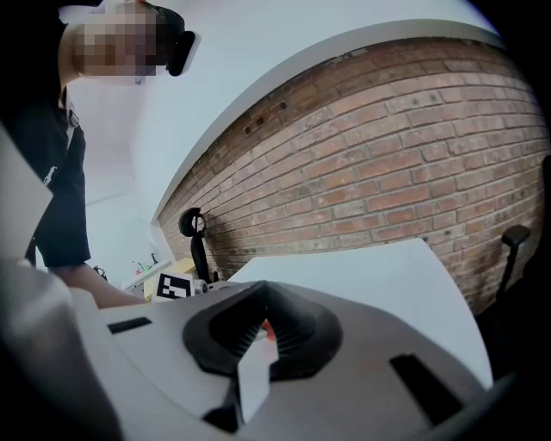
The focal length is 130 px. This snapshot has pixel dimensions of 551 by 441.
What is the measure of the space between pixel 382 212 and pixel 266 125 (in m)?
0.547

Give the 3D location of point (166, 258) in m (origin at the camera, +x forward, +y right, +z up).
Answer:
(1.689, -1.727, -0.624)

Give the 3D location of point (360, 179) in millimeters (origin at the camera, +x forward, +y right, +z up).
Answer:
(377, 283, 133)

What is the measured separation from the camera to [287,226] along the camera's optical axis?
22.73 inches

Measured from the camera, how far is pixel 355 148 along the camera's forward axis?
35.2cm

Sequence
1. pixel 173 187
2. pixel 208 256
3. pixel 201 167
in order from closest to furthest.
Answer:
pixel 201 167, pixel 173 187, pixel 208 256

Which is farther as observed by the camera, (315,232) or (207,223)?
(207,223)

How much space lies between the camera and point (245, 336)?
7.5 centimetres

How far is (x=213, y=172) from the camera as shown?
27.49 inches

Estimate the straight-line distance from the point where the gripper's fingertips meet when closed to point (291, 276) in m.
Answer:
0.397

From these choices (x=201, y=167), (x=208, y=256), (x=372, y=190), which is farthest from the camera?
(x=208, y=256)

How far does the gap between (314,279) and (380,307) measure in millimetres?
219

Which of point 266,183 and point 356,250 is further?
point 266,183

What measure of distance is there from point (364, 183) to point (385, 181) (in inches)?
2.71

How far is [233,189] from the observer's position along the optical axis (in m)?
0.661

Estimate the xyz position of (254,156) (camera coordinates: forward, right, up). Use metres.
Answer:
(0.541, -0.090, 0.281)

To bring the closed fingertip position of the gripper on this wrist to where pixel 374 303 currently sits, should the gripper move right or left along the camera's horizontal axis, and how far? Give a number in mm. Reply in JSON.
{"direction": "right", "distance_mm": 235}

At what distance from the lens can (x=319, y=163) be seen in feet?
1.395

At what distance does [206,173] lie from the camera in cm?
73.4

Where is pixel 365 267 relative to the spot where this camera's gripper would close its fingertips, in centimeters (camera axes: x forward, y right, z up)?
(23.8, 28.8, -9.5)

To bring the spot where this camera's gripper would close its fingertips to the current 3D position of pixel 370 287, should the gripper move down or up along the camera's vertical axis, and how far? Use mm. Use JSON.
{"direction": "down", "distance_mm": 122}

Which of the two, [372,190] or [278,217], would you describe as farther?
[278,217]

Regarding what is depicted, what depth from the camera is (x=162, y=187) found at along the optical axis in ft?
2.849

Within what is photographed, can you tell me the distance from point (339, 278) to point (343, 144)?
431mm

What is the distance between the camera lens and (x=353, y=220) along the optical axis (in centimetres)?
42.9

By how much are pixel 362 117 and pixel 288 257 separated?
0.627 metres

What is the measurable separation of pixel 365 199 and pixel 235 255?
2.597ft
